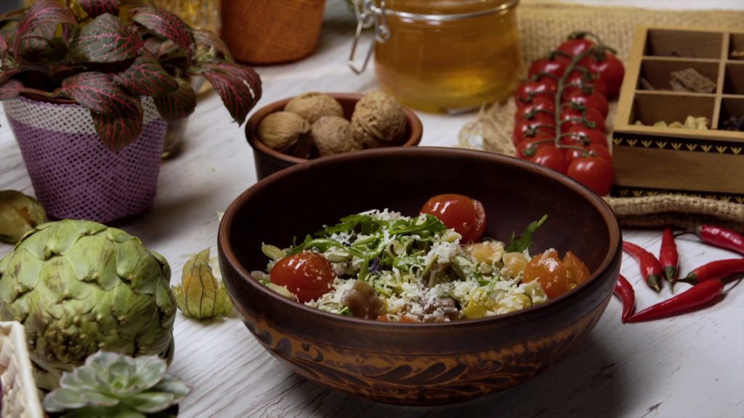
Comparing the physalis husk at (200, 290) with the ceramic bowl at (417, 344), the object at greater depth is the physalis husk.
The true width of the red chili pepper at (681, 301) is 1.0 cm.
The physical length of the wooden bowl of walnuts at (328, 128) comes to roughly 10.9 cm.
